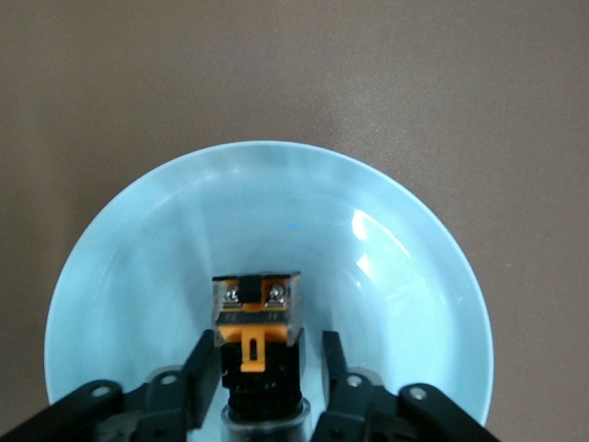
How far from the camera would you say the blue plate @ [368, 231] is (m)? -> 0.150
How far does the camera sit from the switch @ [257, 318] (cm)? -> 12.3
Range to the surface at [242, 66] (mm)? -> 153
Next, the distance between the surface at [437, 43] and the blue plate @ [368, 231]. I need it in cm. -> 8.5
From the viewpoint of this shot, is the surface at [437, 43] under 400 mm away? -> yes
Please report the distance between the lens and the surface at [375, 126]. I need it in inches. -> 6.0
